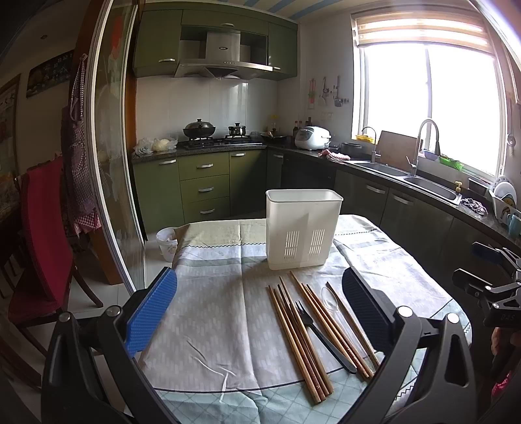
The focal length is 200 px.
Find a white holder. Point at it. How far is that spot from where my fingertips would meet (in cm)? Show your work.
Where the fingertips would meet: at (258, 266), depth ≈ 13.1 cm
White holder: at (303, 228), depth ≈ 37.2 cm
Ahead = object depth − fingertip depth = 37.2 − 13.1 = 24.1 cm
Right of the fingertips ≈ 8.4 cm
Down from the fingertips ≈ -0.7 cm
Total distance = √(ahead² + right² + down²) = √(24.1² + 8.4² + (-0.7)²) = 25.5 cm
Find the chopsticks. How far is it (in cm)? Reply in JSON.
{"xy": [293, 339], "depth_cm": 25.7}
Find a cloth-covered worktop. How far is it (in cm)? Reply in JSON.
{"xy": [208, 294], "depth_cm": 34.5}
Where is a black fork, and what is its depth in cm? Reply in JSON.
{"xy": [321, 334], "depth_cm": 26.4}
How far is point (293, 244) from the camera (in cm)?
38.7
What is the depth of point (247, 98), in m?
2.14
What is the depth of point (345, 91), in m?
1.52
